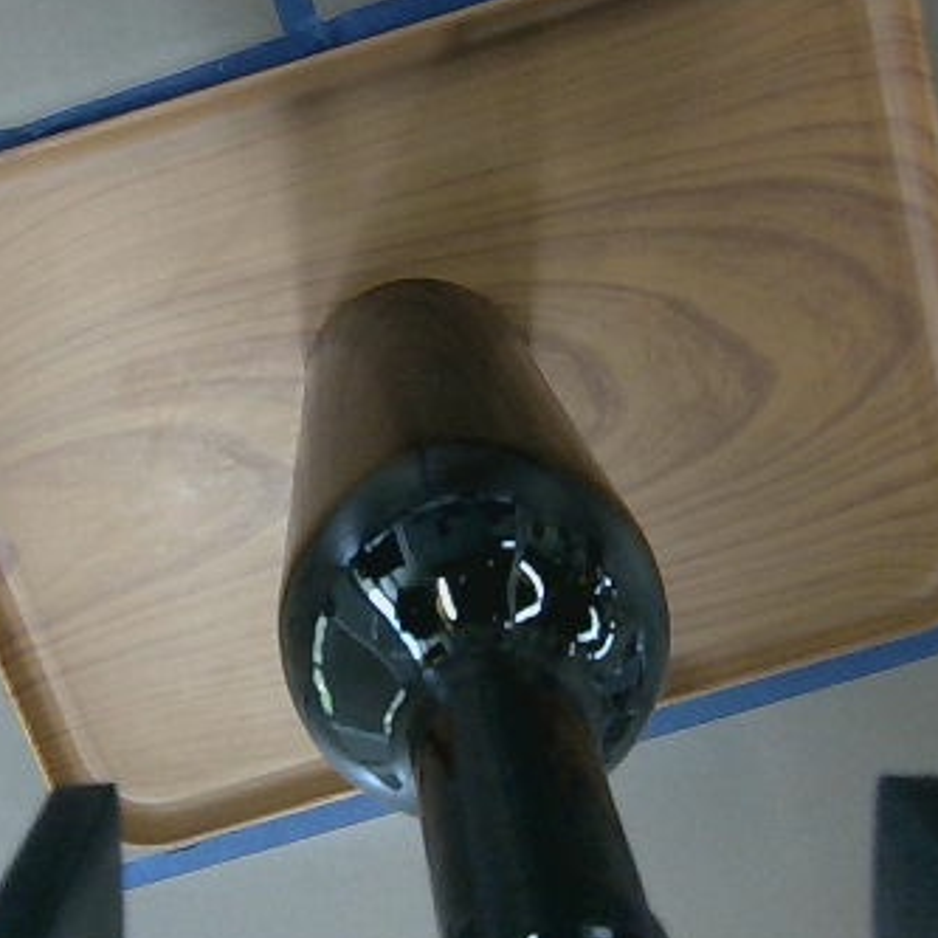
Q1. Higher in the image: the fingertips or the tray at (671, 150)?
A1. The tray at (671, 150) is higher in the image.

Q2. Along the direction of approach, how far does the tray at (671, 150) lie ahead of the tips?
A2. The along-axis distance from the fingertips to the tray at (671, 150) works out to 0.225 m.

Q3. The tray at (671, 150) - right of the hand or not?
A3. Yes

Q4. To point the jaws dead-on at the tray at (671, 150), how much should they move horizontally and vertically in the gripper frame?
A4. To line the gripper up with the tray at (671, 150) in its own frame, it should move 0.067 m right and 0.090 m up.

